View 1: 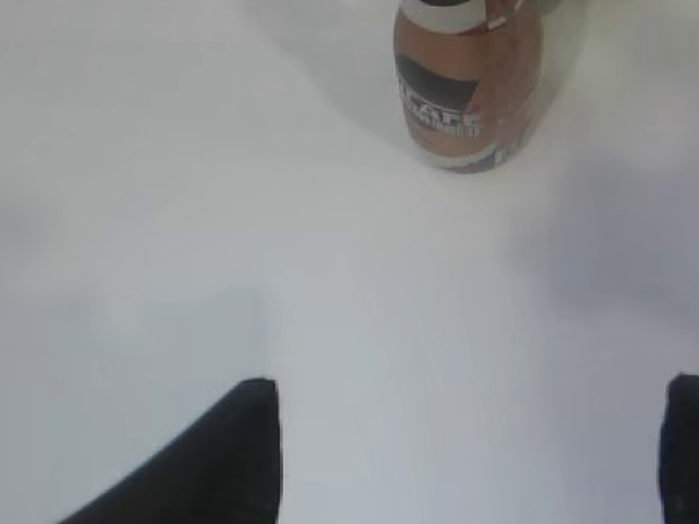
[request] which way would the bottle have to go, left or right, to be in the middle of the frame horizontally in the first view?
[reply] left
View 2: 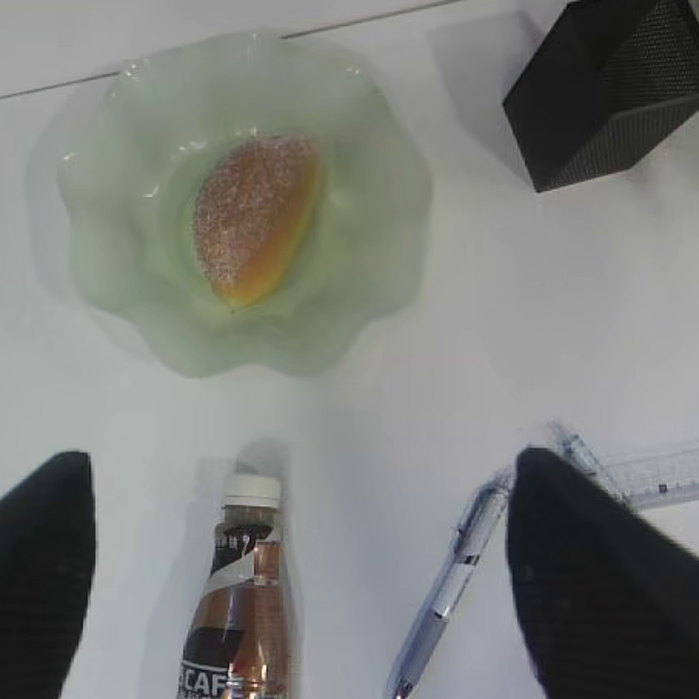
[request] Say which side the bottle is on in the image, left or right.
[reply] left
